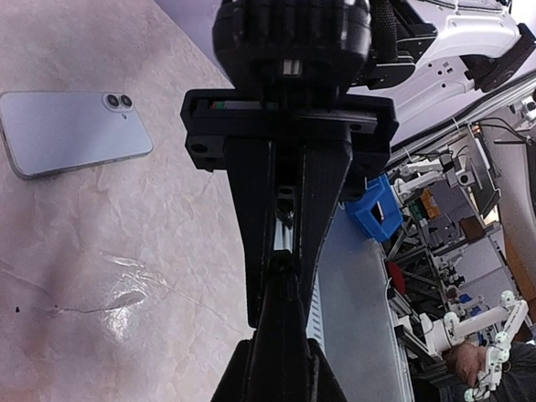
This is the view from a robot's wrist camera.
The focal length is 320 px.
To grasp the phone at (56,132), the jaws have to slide left.
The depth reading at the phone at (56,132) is 0.205 meters.
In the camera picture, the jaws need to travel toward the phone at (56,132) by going up.
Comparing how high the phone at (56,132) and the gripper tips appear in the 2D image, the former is higher.
